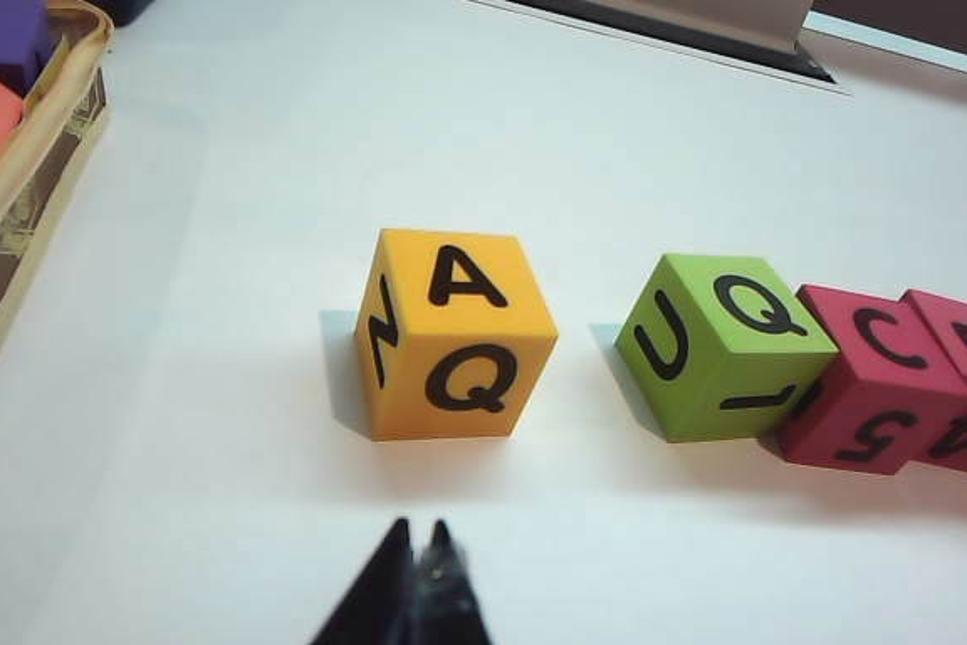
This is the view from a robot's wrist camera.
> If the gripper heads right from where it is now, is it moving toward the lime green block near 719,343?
yes
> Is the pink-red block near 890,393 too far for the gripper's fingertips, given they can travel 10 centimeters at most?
yes
